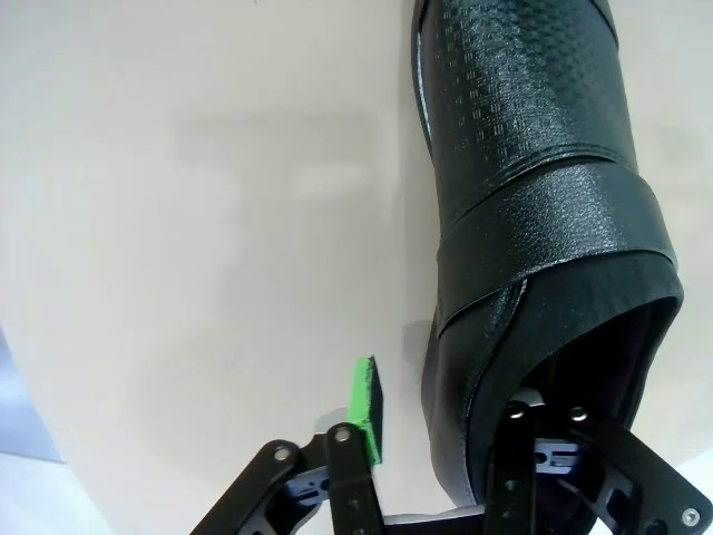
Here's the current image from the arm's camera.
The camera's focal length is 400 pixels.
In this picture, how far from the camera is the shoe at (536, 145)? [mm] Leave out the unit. 91
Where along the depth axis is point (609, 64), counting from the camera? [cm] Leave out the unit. 10.5
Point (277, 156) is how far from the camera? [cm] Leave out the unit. 15.2
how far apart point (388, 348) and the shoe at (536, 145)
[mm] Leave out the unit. 120
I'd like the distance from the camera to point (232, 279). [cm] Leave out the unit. 16.7
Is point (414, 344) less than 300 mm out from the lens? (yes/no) yes
